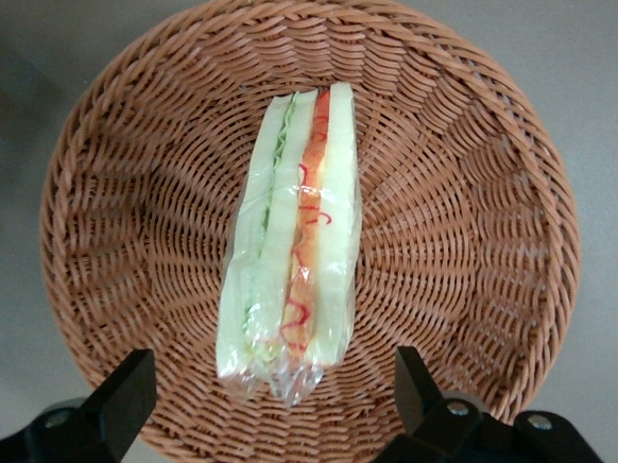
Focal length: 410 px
(1) In normalised coordinates running from -1 at the right edge to +1 at the left edge, is the round reddish-brown wicker basket located at (x=478, y=224)'s horizontal coordinate positive or negative?
Solution: Negative
(2) Should the camera swing right or left to carry the round reddish-brown wicker basket located at (x=478, y=224) away from the centre of the view?
Solution: Left
